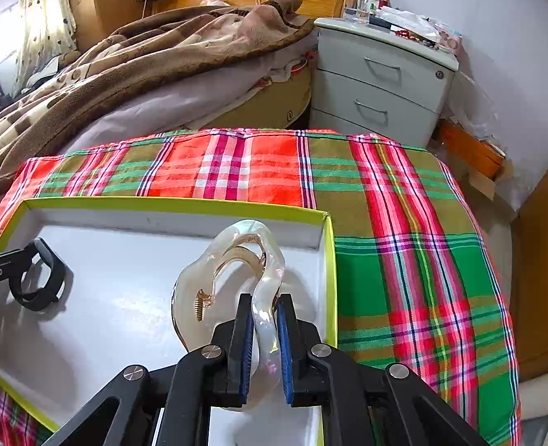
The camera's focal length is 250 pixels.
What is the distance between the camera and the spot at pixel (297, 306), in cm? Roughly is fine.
14cm

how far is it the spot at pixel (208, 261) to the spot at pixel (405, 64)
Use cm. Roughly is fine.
68cm

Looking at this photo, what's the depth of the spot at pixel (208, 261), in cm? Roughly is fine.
12cm

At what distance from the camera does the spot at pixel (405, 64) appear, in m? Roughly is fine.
0.49m

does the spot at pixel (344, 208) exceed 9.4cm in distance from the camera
yes

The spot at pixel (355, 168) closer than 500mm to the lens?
yes

